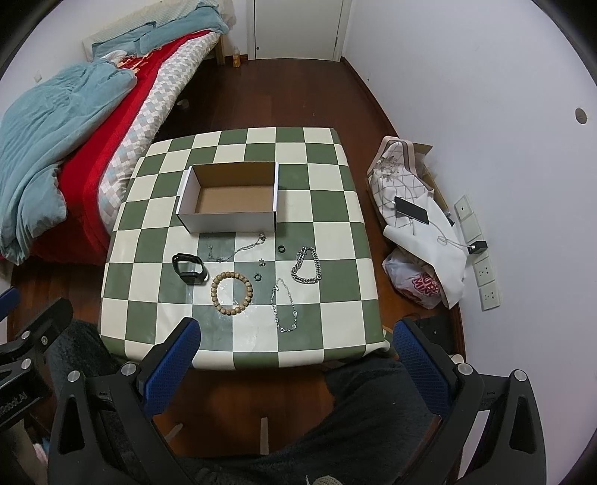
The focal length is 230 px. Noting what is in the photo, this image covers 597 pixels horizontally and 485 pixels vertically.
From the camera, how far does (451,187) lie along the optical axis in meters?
0.784

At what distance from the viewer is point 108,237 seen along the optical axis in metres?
0.504

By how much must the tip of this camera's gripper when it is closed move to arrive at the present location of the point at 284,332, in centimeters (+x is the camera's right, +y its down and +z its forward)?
(-2.1, 9.5, 24.1)

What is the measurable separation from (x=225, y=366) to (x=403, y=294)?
2.359 ft

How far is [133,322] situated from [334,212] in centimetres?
46.4

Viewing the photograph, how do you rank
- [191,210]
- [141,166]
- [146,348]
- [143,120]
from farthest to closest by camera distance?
[143,120]
[141,166]
[191,210]
[146,348]

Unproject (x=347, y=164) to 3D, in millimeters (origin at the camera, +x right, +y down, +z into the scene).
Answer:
(123, -218, 526)

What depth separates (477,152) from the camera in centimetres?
59.1

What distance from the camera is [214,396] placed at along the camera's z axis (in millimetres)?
667

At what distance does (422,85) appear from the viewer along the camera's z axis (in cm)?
78.4

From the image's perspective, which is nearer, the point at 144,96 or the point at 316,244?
the point at 316,244

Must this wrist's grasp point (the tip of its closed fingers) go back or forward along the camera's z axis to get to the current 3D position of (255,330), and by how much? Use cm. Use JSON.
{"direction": "forward", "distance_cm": 23.8}

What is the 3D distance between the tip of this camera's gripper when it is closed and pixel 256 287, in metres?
0.277

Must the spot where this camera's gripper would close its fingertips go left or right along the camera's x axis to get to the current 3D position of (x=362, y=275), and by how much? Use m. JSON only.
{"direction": "right", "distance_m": 0.122}

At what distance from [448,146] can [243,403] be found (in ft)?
4.218

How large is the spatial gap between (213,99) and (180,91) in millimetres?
709

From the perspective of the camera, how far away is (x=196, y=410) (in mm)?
635

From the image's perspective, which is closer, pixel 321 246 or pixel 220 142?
pixel 321 246

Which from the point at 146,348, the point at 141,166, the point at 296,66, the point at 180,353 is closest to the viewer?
the point at 180,353

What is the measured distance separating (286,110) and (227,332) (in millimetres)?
1402

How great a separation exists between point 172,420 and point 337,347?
752 mm

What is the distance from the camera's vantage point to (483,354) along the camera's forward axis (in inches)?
23.50

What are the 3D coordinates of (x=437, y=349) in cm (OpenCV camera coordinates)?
(5.7, 3.9, 7.5)

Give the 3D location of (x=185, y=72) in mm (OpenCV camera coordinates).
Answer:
(-565, -918, 787)

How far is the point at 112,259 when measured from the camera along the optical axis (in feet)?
1.277

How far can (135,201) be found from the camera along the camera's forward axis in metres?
0.449

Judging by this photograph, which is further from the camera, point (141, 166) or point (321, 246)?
point (141, 166)
